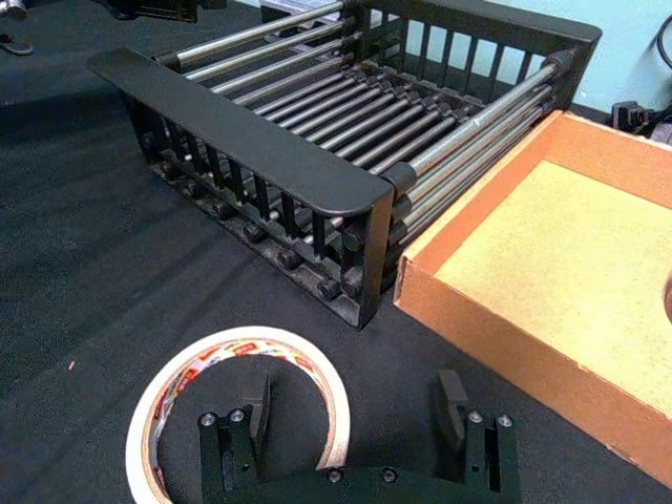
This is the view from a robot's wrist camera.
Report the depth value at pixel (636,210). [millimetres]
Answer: 282 millimetres.
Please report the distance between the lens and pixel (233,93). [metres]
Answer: 0.358 metres.
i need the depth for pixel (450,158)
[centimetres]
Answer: 21.6 centimetres.
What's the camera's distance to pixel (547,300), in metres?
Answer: 0.226 metres.
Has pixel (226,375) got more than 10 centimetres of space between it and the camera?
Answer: Yes.
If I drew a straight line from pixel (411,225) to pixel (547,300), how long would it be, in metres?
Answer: 0.089 metres.
